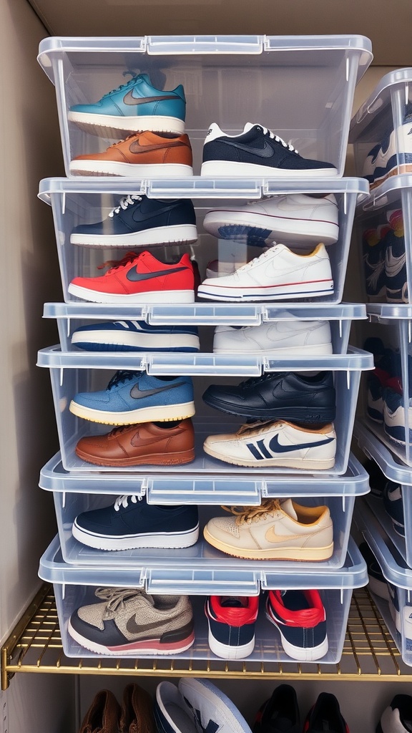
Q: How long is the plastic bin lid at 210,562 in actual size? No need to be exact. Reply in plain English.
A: Maybe 0.7 m.
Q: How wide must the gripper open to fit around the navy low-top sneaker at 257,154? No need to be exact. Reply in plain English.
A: Probably around 0.1 m.
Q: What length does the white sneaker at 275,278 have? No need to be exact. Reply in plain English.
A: Looks like 0.3 m.
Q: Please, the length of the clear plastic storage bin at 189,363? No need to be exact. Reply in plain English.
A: around 0.6 m
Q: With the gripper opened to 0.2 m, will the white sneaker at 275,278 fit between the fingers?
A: yes
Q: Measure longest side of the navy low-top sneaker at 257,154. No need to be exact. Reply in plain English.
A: Roughly 0.3 m.
